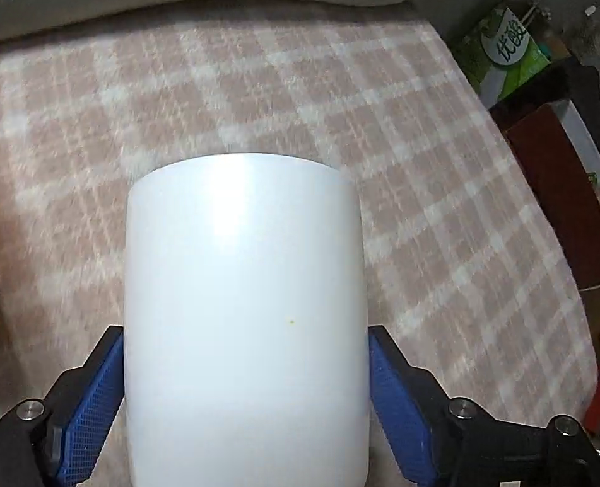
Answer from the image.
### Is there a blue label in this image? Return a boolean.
false

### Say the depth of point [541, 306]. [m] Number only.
0.233

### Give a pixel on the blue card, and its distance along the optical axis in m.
no blue card in this image

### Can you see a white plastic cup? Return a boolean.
true

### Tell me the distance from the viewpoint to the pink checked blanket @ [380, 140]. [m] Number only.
0.212

